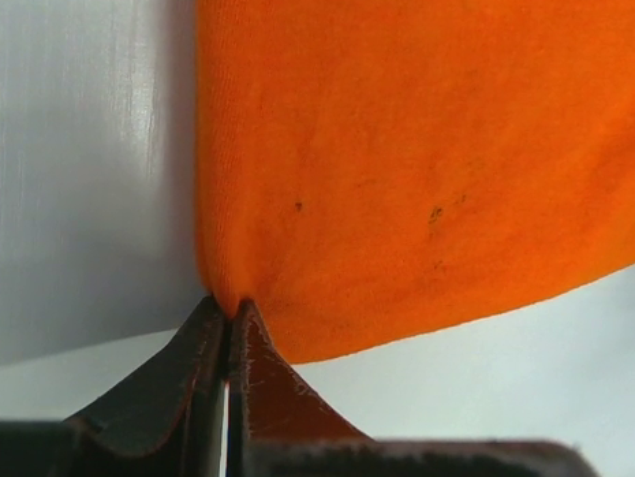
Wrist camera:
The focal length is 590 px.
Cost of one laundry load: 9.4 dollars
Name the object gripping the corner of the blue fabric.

The fabric is actually orange, and a dark gripper is holding its corner.

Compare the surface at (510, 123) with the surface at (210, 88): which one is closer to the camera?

surface at (210, 88)

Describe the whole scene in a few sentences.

A bright orange piece of fabric with a few small dark marks fills much of the upper right. The dark jaws of a gripper at the bottom pinch its lower left corner. Behind it are plain pale grey and white surfaces.

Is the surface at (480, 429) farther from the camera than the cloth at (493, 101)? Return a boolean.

True

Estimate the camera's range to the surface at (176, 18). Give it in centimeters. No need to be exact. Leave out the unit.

10

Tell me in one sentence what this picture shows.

A dark gripper holds the corner of a piece of orange fabric against a pale background.

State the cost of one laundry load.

9.4 dollars

